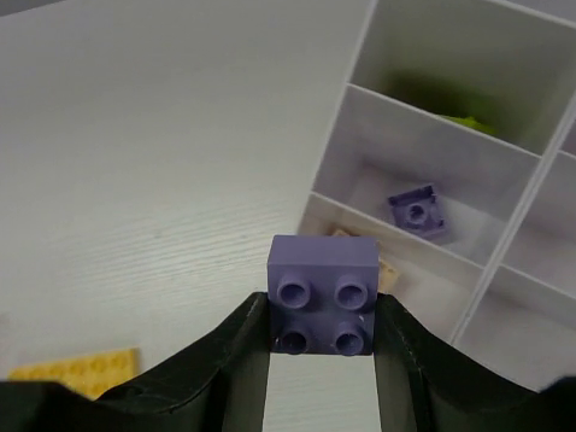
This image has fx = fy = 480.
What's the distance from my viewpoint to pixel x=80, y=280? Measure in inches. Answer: 14.1
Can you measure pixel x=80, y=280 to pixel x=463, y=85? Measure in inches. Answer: 11.6
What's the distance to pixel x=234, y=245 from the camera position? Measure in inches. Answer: 13.3
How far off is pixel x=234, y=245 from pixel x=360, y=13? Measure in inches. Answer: 7.6
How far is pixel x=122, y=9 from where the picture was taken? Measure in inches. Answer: 15.8
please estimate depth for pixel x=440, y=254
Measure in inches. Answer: 8.9
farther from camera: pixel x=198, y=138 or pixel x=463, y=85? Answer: pixel x=198, y=138
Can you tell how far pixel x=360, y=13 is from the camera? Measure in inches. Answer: 13.9
